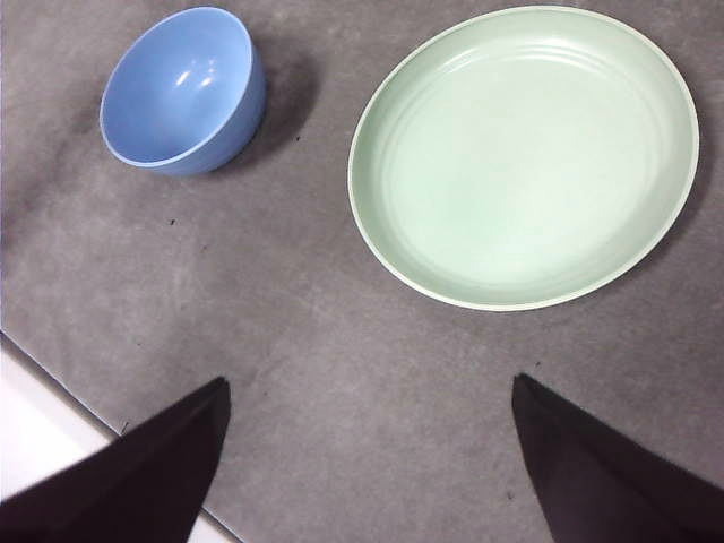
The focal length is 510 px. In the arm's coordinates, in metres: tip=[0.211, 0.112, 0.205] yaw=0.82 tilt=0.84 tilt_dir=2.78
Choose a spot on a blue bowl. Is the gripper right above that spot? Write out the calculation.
Blue bowl: pixel (182, 104)
Spot straight below the gripper: (497, 444)
Error right in the picture ≈ -0.235 m
Error up in the picture ≈ 0.273 m
Picture right, in the arm's axes = (cos(yaw), sin(yaw)) = (cos(0.82), sin(0.82)) = (0.682, 0.731)
Picture up, in the arm's axes = (-sin(yaw), cos(yaw)) = (-0.731, 0.682)
Move = error right × picture right + error up × picture up = -0.235 × (0.682, 0.731) + 0.273 × (-0.731, 0.682) = (-0.360, 0.014) m
New position = tip + move = (0.211, 0.112) + (-0.360, 0.014) = (-0.149, 0.126) m
Distance to move = √((-0.360)² + 0.014²) = 0.360 m
Lined up (within 0.02 m)? 0.360 ≥ 0.02, so no
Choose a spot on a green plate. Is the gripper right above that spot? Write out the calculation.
Green plate: pixel (524, 153)
Spot straight below the gripper: (497, 444)
Error right in the picture ≈ 0.032 m
Error up in the picture ≈ 0.175 m
Picture right, in the arm's axes = (cos(yaw), sin(yaw)) = (cos(0.82), sin(0.82)) = (0.682, 0.731)
Picture up, in the arm's axes = (-sin(yaw), cos(yaw)) = (-0.731, 0.682)
Move = error right × picture right + error up × picture up = 0.032 × (0.682, 0.731) + 0.175 × (-0.731, 0.682) = (-0.106, 0.143) m
New position = tip + move = (0.211, 0.112) + (-0.106, 0.143) = (0.105, 0.255) m
Distance to move = √((-0.106)² + 0.143²) = 0.178 m
Lined up (within 0.02 m)? 0.178 ≥ 0.02, so no
